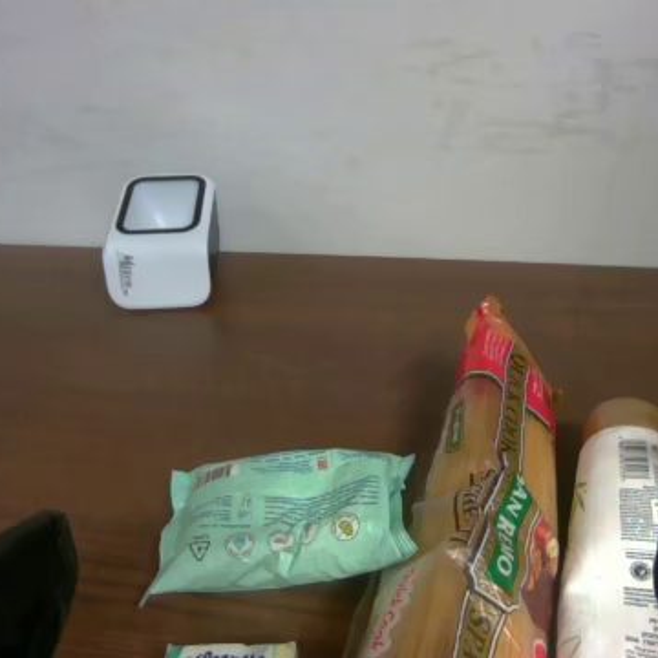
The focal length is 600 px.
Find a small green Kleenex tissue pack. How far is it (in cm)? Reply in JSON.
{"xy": [287, 518], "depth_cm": 27.8}
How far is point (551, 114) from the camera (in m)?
0.54
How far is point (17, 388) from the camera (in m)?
0.43
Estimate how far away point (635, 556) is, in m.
0.25
